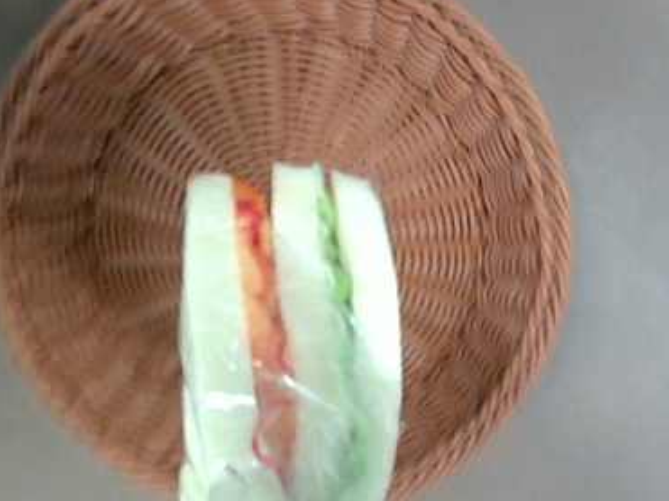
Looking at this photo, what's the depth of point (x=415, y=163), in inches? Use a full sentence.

Looking through the camera, point (x=415, y=163) is about 14.6 inches away.

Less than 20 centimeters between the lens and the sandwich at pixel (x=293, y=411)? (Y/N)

Y

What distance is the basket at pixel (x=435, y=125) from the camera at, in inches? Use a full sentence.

The camera sees the basket at pixel (x=435, y=125) at a depth of 14.5 inches.

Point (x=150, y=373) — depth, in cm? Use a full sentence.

The camera sees point (x=150, y=373) at a depth of 39.9 centimeters.

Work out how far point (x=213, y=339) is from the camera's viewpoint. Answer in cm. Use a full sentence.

In camera coordinates, point (x=213, y=339) has a depth of 13.6 centimeters.

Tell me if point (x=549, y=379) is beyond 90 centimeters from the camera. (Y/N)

N

